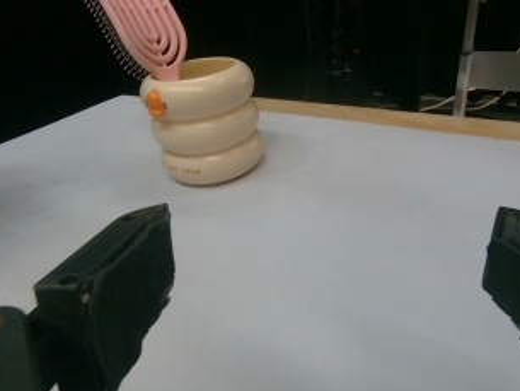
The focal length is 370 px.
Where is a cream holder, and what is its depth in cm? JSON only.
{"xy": [202, 106], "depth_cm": 30.5}
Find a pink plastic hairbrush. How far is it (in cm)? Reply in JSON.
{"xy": [138, 23], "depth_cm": 30.8}
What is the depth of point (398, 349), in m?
0.192
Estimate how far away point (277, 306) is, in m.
0.224
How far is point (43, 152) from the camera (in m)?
0.475
